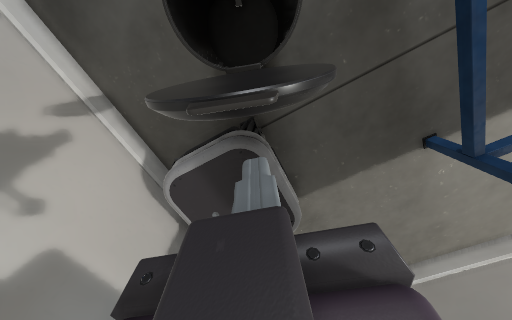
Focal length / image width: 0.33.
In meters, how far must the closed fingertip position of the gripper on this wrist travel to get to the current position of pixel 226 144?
0.41

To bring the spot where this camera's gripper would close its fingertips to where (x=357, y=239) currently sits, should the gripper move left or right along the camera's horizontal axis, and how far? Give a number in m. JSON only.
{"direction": "right", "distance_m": 0.033}

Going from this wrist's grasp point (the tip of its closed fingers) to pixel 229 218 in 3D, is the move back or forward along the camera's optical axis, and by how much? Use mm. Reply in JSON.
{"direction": "back", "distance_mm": 104}

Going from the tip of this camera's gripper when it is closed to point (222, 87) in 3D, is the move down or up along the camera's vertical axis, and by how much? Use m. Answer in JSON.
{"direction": "up", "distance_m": 0.085}

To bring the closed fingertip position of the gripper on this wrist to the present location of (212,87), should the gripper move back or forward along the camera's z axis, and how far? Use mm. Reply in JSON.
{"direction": "forward", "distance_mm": 43}

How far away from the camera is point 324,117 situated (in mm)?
756

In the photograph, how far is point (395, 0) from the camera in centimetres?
59.4

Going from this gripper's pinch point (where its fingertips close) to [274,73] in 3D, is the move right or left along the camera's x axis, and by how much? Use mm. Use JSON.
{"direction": "right", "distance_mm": 23}

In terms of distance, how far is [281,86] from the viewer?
15.4 centimetres

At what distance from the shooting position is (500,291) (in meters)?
0.92

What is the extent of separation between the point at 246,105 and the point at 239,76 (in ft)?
0.55

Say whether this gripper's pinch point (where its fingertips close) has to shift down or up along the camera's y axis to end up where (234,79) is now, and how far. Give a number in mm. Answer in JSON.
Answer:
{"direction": "up", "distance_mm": 118}

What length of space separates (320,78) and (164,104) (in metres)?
0.15

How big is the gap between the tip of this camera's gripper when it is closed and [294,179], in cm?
75.4

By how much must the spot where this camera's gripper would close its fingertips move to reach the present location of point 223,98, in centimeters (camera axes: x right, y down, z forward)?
(-2.8, -6.1, -0.7)

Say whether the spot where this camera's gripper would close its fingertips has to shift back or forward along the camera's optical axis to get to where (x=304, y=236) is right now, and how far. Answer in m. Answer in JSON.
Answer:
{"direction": "back", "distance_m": 0.090}

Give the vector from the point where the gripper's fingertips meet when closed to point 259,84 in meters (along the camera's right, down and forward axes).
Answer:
(0.002, -0.080, 0.011)

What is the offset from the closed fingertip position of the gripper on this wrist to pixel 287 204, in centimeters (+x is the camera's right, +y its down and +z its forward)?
(10.9, 14.5, 48.2)

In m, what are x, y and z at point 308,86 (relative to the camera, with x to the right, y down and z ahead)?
(0.048, -0.067, 0.166)

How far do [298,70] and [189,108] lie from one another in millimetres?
156
